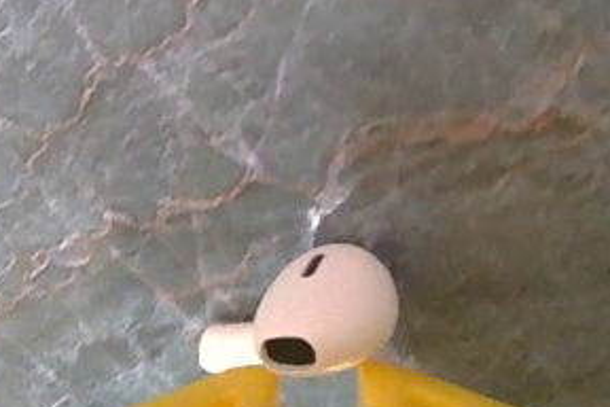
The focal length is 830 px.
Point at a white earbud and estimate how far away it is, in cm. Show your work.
Location: (327, 310)
Edge pixels: (299, 255), (299, 376)
Apparent span = 376 - 255 = 121 px
Real span ≈ 1.3 cm
Depth = focal length × real span / apparent span = 830 × 1.3 / 121 = 8.9 cm
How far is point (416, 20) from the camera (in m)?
0.080
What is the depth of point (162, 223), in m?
0.106
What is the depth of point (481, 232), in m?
0.086
